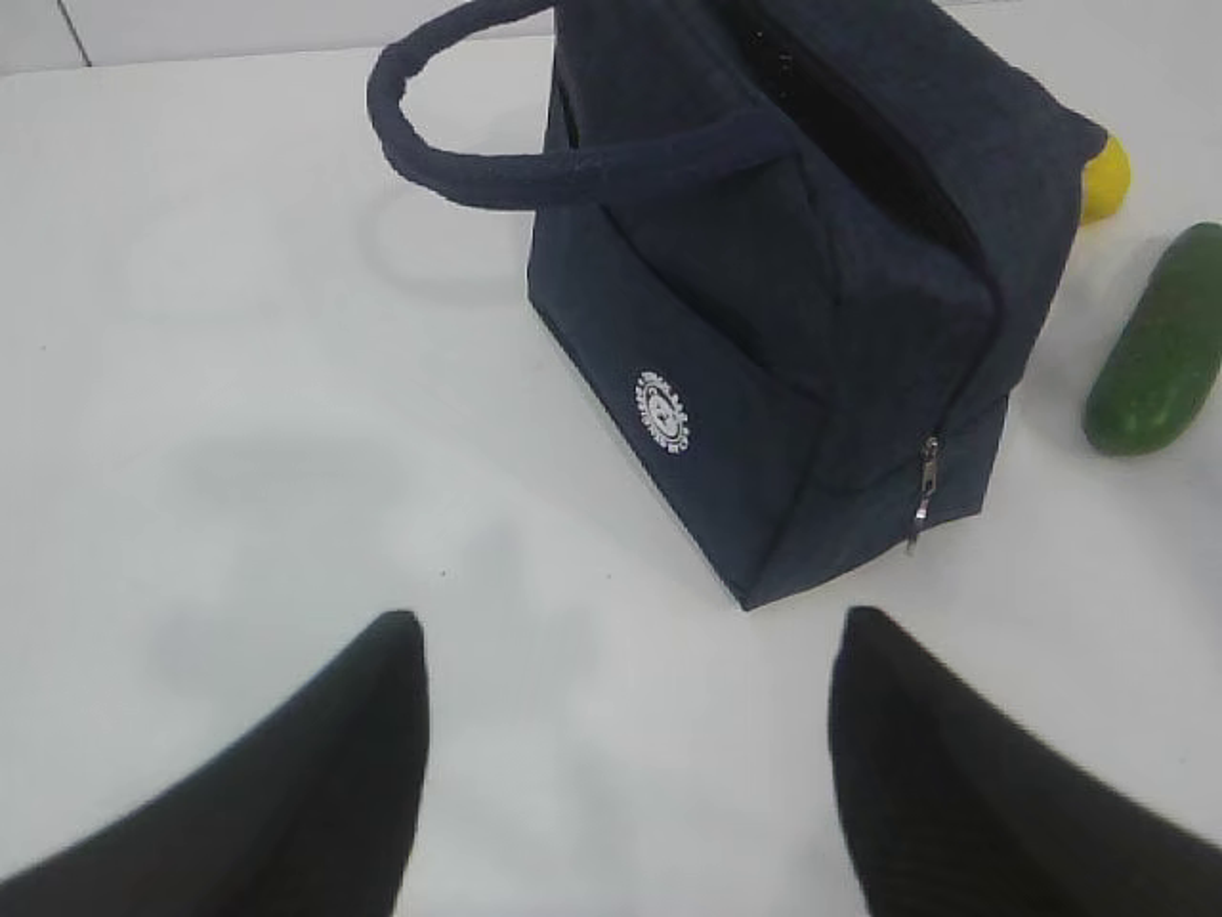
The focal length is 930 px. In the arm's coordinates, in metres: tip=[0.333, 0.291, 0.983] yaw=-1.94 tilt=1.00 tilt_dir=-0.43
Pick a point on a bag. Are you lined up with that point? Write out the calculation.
Bag: at (808, 205)
Going straight down, the gripper lands: below the image
Gap right in the image ≈ 0.046 m
Gap up in the image ≈ 0.131 m
Image right, in the arm's axes = (cos(yaw), sin(yaw)) = (cos(-1.94), sin(-1.94)) = (-0.361, -0.933)
Image up, in the arm's axes = (-sin(yaw), cos(yaw)) = (0.933, -0.361)
Move = gap right · image right + gap up · image up = 0.046 · (-0.361, -0.933) + 0.131 · (0.933, -0.361) = (0.106, -0.090) m
New position = tip + move = (0.333, 0.291) + (0.106, -0.090) = (0.439, 0.201) m
Length of the move = √(0.106² + (-0.090)²) = 0.139 m
Lined up (within 0.02 m)? 0.139 ≥ 0.02, so no
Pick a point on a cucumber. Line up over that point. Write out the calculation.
Cucumber: at (1159, 371)
Going straight down, the gripper lands: below the image
Gap right in the image ≈ 0.216 m
Gap up in the image ≈ 0.188 m
Image right, in the arm's axes = (cos(yaw), sin(yaw)) = (cos(-1.94), sin(-1.94)) = (-0.361, -0.933)
Image up, in the arm's axes = (-sin(yaw), cos(yaw)) = (0.933, -0.361)
Move = gap right · image right + gap up · image up = 0.216 · (-0.361, -0.933) + 0.188 · (0.933, -0.361) = (0.097, -0.269) m
New position = tip + move = (0.333, 0.291) + (0.097, -0.269) = (0.430, 0.022) m
Length of the move = √(0.097² + (-0.269)²) = 0.286 m
Lined up to begin with (within 0.02 m)? 0.286 ≥ 0.02, so no
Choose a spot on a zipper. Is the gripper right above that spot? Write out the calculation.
Zipper: at (778, 46)
Going straight down, the gripper lands: below the image
Gap right in the image ≈ 0.040 m
Gap up in the image ≈ 0.182 m
Image right, in the arm's axes = (cos(yaw), sin(yaw)) = (cos(-1.94), sin(-1.94)) = (-0.361, -0.933)
Image up, in the arm's axes = (-sin(yaw), cos(yaw)) = (0.933, -0.361)
Move = gap right · image right + gap up · image up = 0.040 · (-0.361, -0.933) + 0.182 · (0.933, -0.361) = (0.155, -0.103) m
New position = tip + move = (0.333, 0.291) + (0.155, -0.103) = (0.488, 0.188) m
Length of the move = √(0.155² + (-0.103)²) = 0.186 m
Lined up (within 0.02 m)? 0.186 ≥ 0.02, so no
